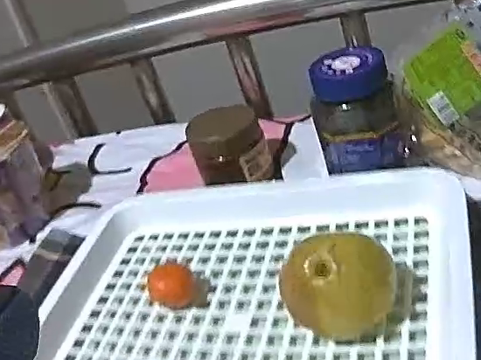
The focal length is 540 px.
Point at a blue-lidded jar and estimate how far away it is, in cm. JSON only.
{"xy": [352, 90], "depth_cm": 40.6}
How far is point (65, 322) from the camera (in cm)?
39.4
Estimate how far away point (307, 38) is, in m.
1.721
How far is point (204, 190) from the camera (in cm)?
47.3
